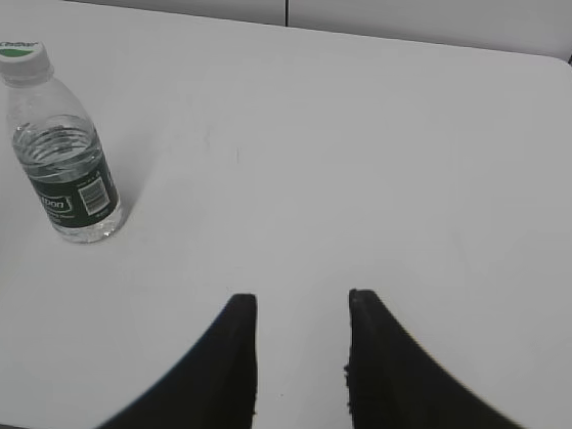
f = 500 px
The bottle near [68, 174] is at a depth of 37 centimeters.
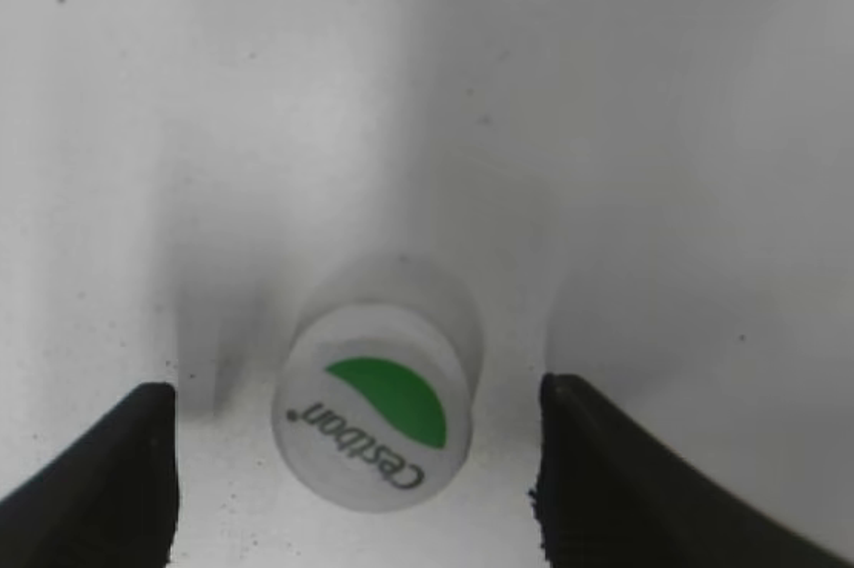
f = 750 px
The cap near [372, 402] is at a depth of 11 centimeters.
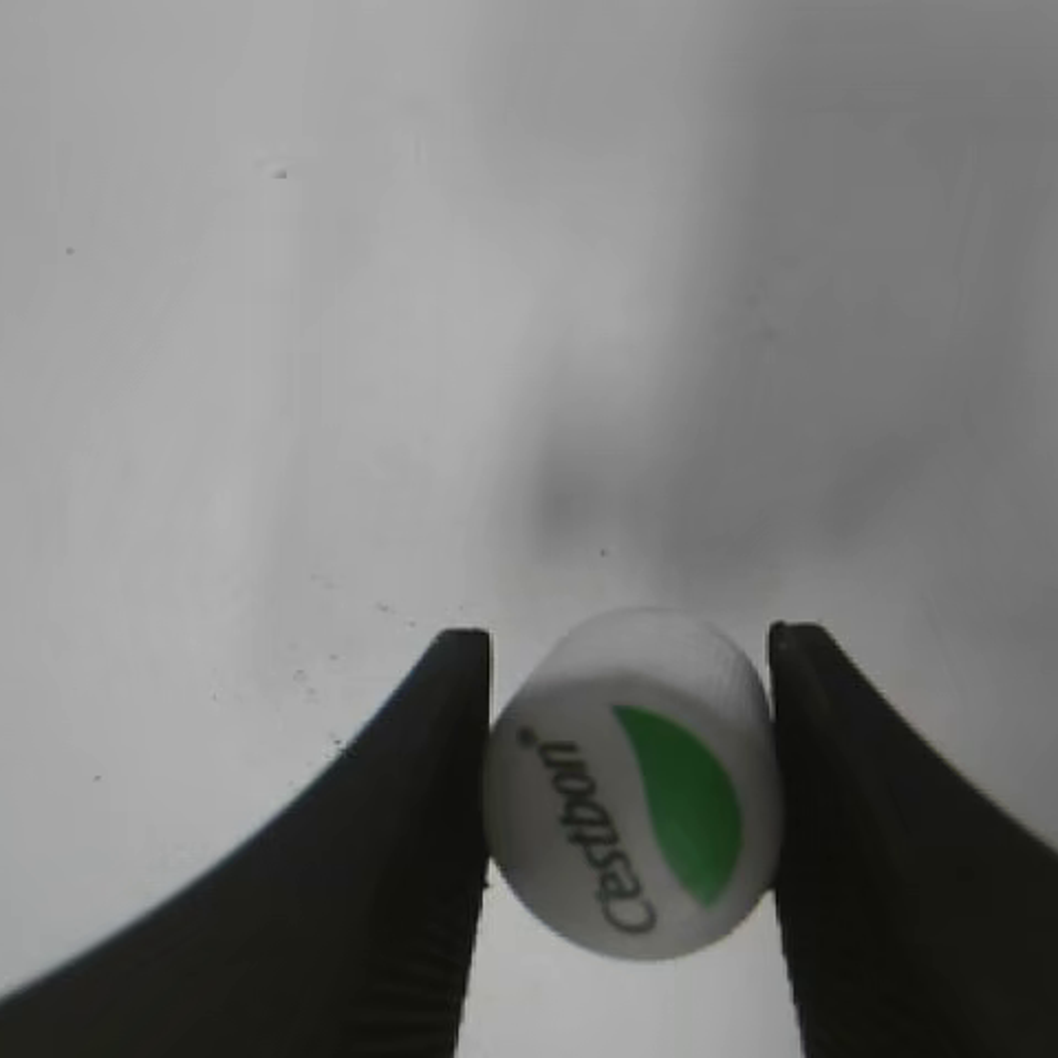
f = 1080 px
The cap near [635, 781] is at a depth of 10 centimeters.
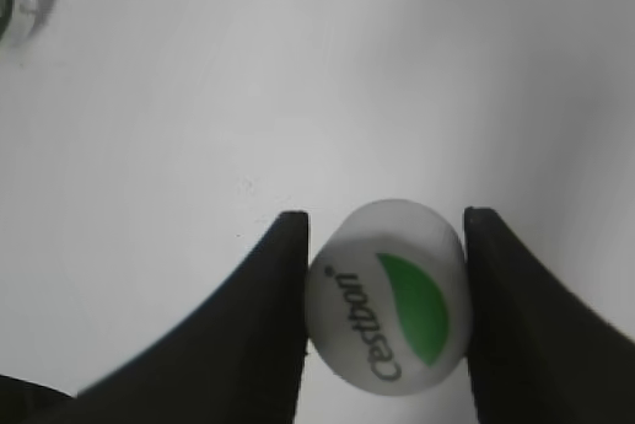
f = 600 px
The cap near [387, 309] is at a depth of 10 centimeters.
